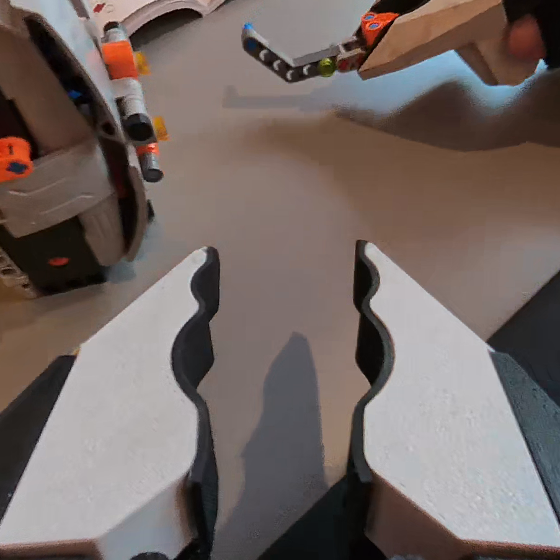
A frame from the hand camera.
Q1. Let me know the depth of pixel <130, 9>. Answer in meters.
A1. 0.254

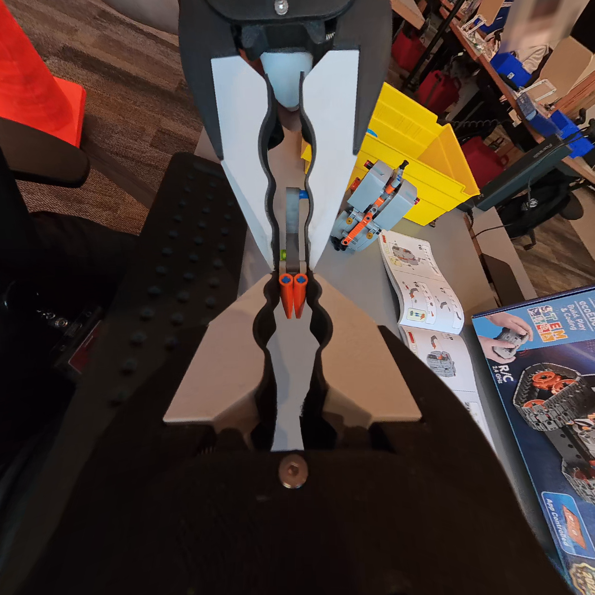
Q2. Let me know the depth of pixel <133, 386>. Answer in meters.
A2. 0.183

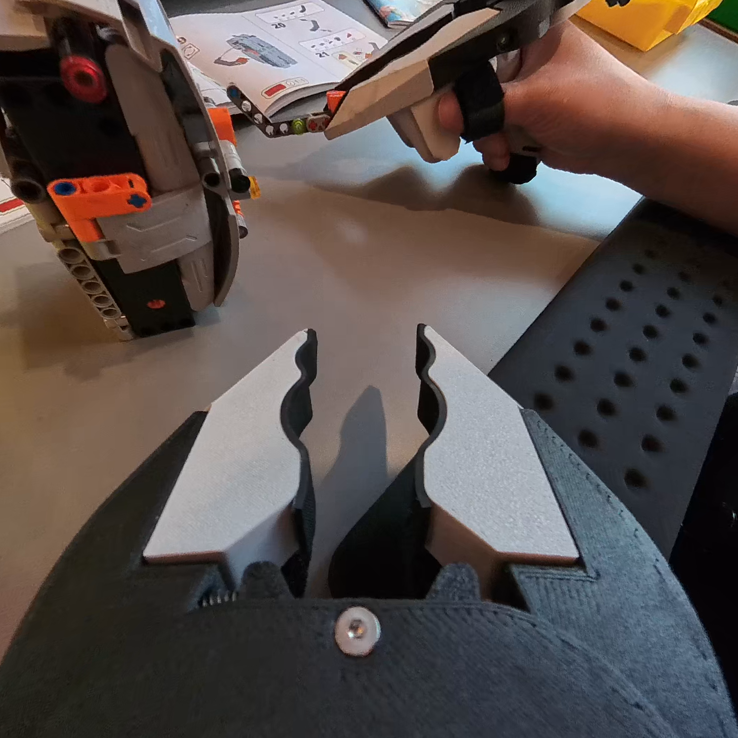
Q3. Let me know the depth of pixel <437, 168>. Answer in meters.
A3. 0.277

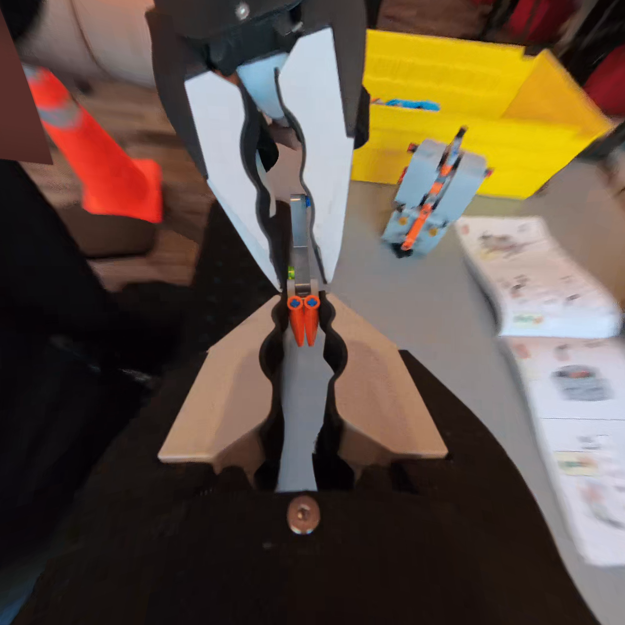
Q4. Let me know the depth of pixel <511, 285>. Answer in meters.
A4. 0.312

